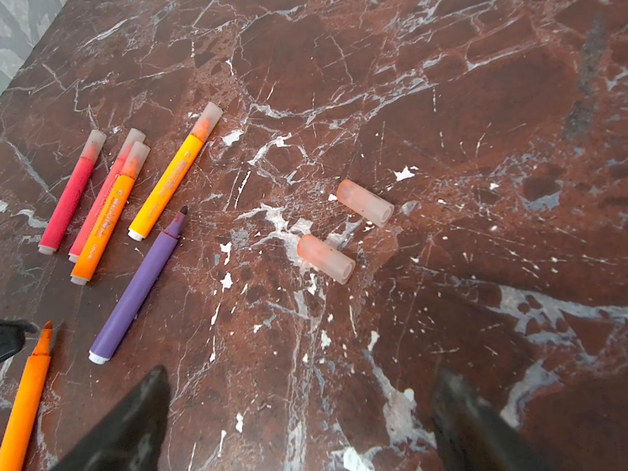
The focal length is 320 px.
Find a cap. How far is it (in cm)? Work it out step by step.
Position in the image: (207, 120)
Edge pixels: (197, 138), (216, 105)
Apparent span = sqrt((216 - 197)^2 + (138 - 105)^2) = 38 px
Physical span ≈ 3.5 cm
Distance from the camera = focal length * physical span / apparent span = 320 * 3.5 / 38 = 29.5 cm
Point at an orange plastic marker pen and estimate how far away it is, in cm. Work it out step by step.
Position in the image: (140, 228)
Edge pixels: (133, 238), (217, 106)
Apparent span = sqrt((217 - 133)^2 + (238 - 106)^2) = 156 px
Physical span ≈ 13.3 cm
Distance from the camera = focal length * physical span / apparent span = 320 * 13.3 / 156 = 27.3 cm
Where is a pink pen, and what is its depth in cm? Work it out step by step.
Position in the image: (54, 234)
Edge pixels: (45, 254), (99, 131)
Apparent span = sqrt((99 - 45)^2 + (254 - 131)^2) = 134 px
Physical span ≈ 13.4 cm
Distance from the camera = focal length * physical span / apparent span = 320 * 13.4 / 134 = 32.0 cm
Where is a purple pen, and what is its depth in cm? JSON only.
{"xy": [111, 334], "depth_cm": 24.1}
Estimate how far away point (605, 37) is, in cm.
20.4
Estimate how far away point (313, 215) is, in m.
0.230
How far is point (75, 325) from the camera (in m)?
0.274
